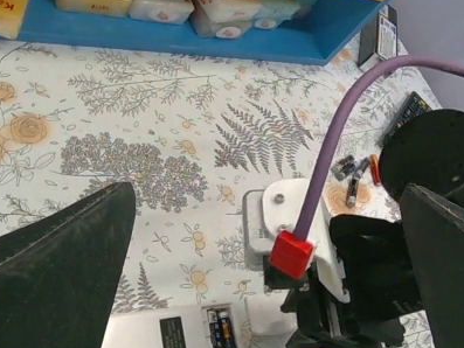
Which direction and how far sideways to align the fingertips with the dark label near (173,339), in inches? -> 2.7 inches left
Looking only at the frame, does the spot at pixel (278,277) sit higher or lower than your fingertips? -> lower
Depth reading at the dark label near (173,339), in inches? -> 12.7 inches
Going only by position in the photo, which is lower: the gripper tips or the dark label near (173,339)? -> the dark label near (173,339)
